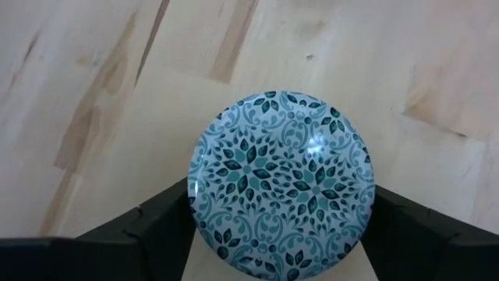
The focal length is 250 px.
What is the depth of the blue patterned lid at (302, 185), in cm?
8.0
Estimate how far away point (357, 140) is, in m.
0.082
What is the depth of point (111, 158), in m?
0.135
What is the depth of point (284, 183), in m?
0.079
